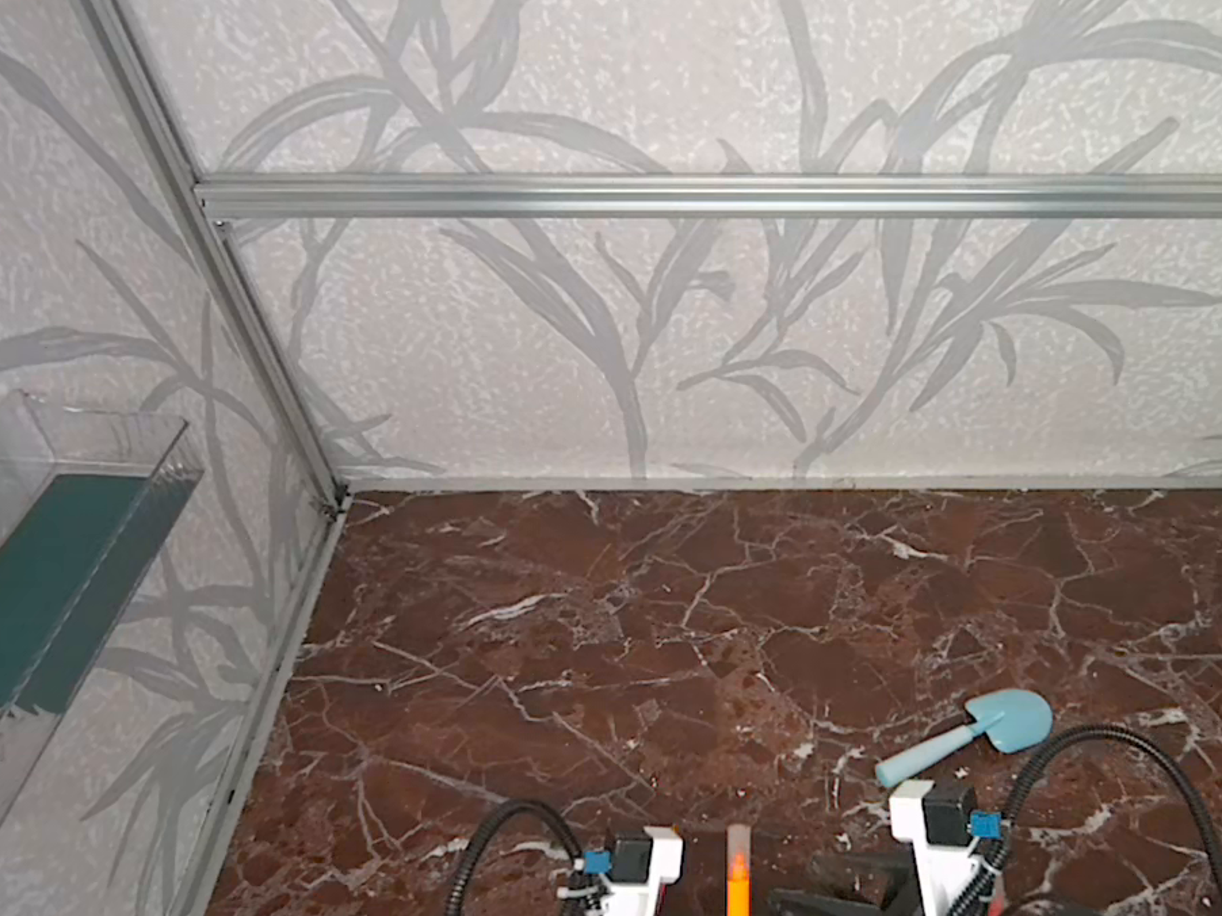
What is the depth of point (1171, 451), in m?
1.258
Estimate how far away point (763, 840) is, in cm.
94.2
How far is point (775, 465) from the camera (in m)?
1.266
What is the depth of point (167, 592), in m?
0.958
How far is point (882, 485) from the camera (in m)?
1.244
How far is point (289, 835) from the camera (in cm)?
94.7
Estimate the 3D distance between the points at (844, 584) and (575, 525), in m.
0.336
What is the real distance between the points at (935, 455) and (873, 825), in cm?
50.4
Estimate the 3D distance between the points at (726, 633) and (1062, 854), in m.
0.409
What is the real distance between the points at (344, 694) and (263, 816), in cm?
14.6
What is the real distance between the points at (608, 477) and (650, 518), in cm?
10.1
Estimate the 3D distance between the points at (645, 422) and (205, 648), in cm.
53.7
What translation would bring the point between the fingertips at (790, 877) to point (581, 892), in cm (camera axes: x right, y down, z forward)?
-13.6, 0.5, -1.5
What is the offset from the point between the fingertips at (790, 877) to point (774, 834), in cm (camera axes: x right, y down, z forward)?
-0.7, 4.5, 28.3
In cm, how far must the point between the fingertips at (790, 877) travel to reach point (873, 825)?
30.5
